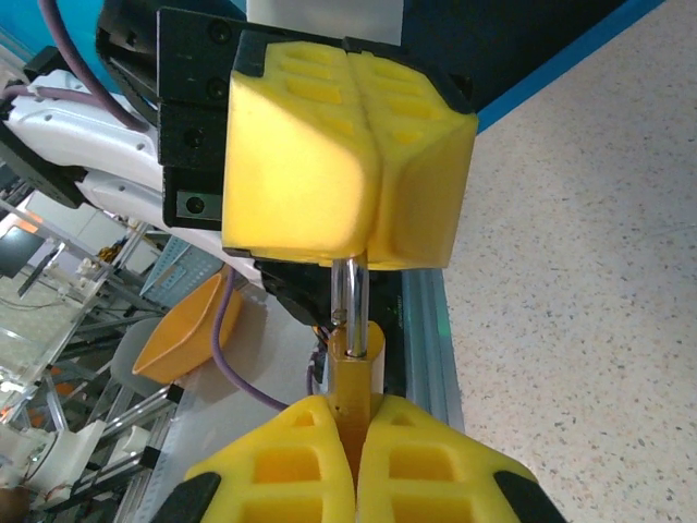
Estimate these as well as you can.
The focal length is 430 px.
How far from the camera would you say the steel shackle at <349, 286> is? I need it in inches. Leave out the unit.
3.1
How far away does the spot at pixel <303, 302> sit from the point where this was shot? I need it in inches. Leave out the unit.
14.8
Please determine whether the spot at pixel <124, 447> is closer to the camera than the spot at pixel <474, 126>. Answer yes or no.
No.
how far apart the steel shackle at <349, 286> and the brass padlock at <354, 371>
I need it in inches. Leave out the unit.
0.7
